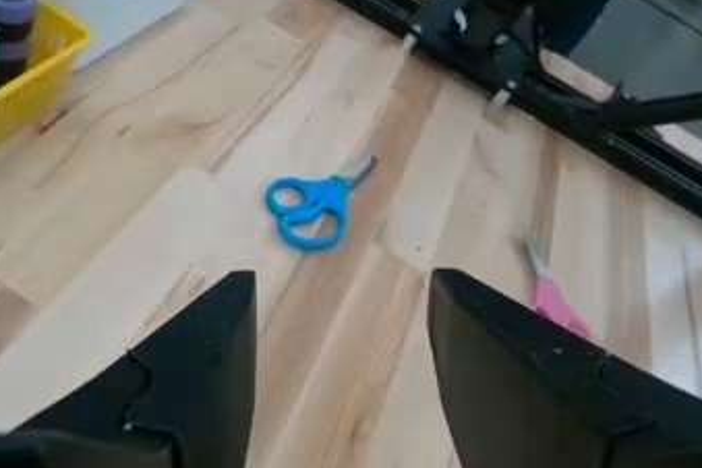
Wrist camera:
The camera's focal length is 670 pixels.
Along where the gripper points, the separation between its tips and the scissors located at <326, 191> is 338 mm.
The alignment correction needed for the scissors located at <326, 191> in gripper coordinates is 12 mm right and 106 mm down.
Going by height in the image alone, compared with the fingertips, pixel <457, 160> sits higher.
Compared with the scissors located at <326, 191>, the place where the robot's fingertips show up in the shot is lower.
